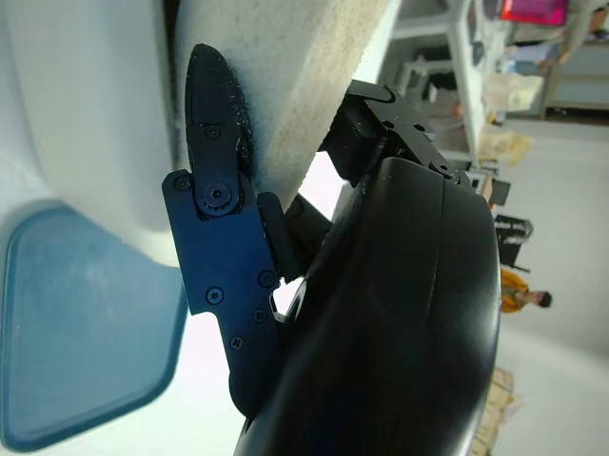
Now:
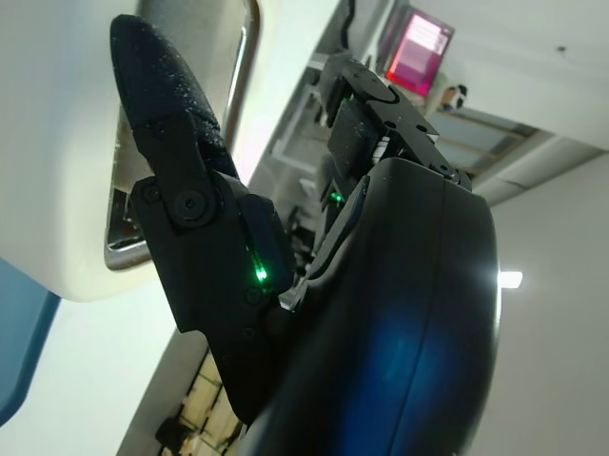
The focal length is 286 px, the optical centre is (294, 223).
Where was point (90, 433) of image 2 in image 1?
[231, 415]
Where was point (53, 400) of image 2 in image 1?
[195, 379]
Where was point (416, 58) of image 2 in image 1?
out of view
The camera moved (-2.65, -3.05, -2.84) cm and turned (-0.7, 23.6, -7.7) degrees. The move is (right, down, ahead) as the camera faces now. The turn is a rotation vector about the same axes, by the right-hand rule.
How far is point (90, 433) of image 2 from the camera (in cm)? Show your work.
Same point in image 1: (231, 415)
Lens distortion: too large to triangulate
Depth ≈ 45.6 cm
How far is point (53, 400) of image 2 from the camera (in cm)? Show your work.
Same point in image 1: (195, 379)
Lens distortion: too large to triangulate
Depth ≈ 35.7 cm
